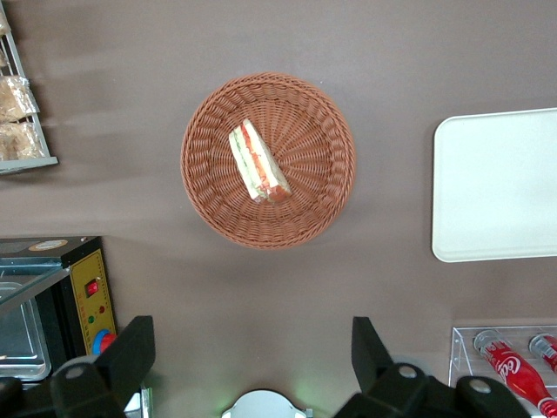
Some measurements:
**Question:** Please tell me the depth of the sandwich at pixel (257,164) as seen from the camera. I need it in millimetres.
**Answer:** 516

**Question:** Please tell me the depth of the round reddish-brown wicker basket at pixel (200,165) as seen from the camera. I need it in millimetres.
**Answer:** 597

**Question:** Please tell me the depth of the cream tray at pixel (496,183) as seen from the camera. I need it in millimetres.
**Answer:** 599

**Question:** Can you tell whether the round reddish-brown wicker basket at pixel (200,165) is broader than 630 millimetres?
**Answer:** No.

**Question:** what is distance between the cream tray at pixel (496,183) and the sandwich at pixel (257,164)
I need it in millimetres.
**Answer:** 430

